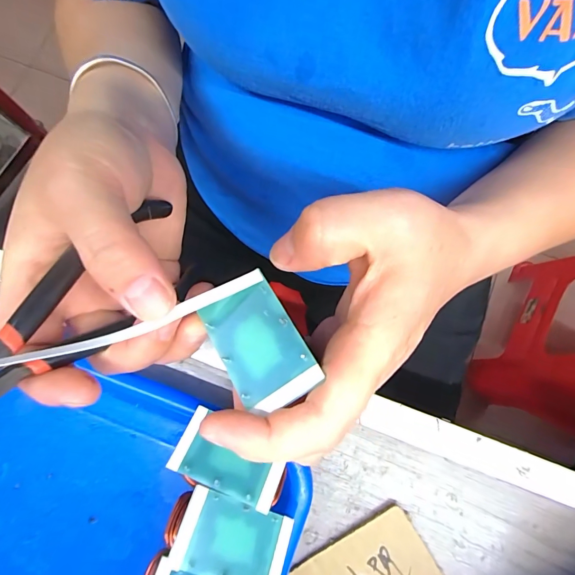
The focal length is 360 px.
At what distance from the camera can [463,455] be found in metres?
0.218

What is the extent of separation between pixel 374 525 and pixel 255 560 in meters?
0.080

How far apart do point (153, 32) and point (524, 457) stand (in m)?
0.366

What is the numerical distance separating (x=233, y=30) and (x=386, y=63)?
2.90 inches

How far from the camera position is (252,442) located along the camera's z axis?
11.2 cm

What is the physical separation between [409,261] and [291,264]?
42 millimetres

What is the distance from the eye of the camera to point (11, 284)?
132 mm

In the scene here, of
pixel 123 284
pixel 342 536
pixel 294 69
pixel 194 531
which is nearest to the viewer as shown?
pixel 123 284

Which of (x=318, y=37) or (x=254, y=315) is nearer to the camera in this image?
(x=254, y=315)

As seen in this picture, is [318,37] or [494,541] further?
[494,541]

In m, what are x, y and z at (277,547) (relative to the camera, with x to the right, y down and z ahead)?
(-0.005, 0.118, 0.163)

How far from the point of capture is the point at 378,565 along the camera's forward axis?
0.200 m

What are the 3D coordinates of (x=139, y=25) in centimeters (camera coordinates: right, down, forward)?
(-10.1, -17.9, 24.7)

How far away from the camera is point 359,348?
121mm

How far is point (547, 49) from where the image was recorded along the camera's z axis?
0.437 ft

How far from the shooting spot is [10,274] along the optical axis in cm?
13.3

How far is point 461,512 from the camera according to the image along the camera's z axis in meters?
0.211

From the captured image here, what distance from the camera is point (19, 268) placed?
0.437 ft

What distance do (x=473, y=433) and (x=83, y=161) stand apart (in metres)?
0.246

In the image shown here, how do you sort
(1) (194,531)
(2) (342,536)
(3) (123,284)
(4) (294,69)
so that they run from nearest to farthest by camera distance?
(3) (123,284)
(1) (194,531)
(4) (294,69)
(2) (342,536)

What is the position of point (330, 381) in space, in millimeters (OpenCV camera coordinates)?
(14, 31, 118)

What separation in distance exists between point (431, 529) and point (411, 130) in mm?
223

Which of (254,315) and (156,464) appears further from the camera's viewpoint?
(156,464)
